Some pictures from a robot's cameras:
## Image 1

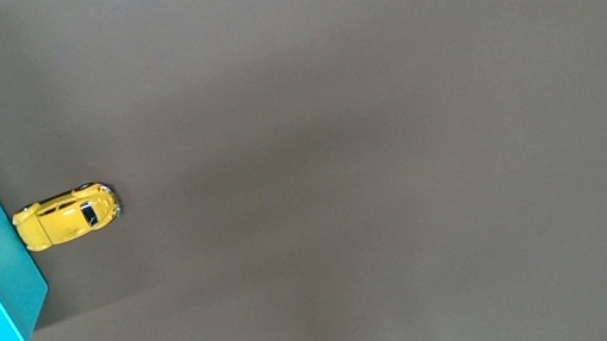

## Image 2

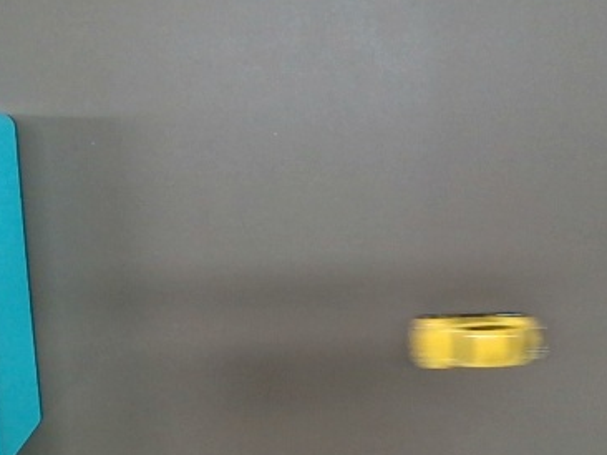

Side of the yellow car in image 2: right.
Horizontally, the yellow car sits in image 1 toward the left.
